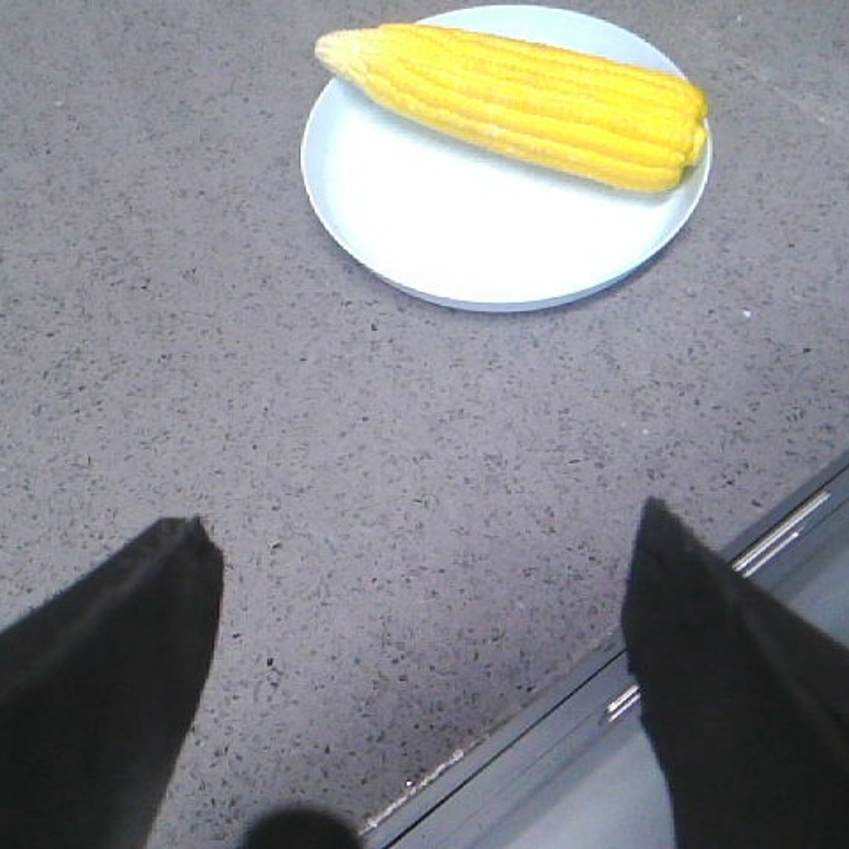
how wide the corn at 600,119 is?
About 4.8 cm.
